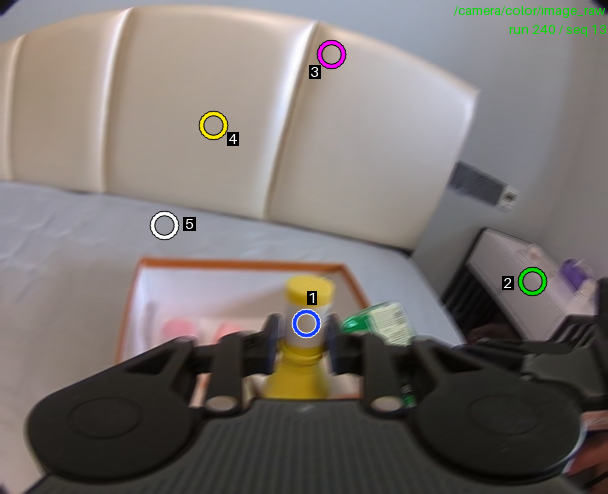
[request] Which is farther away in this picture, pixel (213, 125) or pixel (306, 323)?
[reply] pixel (213, 125)
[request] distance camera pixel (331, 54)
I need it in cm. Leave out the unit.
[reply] 49.9
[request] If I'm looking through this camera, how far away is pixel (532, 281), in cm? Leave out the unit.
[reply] 60.4
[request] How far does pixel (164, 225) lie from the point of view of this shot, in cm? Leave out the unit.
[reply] 58.4
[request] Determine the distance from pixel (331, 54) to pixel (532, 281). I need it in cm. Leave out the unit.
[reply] 77.8
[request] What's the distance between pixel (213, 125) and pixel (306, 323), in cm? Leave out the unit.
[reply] 58.7
